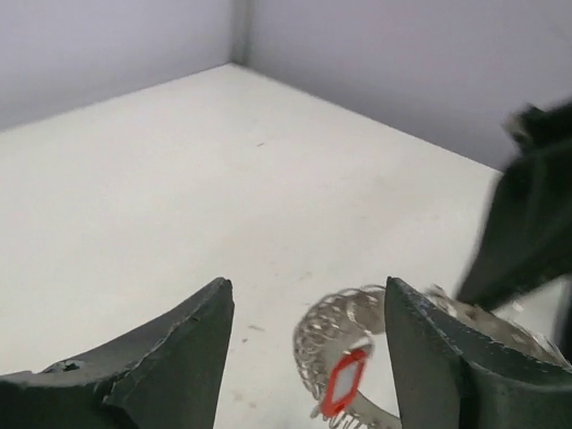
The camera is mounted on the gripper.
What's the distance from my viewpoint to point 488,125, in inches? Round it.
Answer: 28 inches.
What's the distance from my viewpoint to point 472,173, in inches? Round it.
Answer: 26 inches.
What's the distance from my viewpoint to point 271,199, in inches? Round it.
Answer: 21 inches.
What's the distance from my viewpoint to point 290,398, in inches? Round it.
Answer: 13 inches.
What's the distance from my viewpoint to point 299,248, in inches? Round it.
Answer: 19 inches.
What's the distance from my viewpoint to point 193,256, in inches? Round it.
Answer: 18 inches.
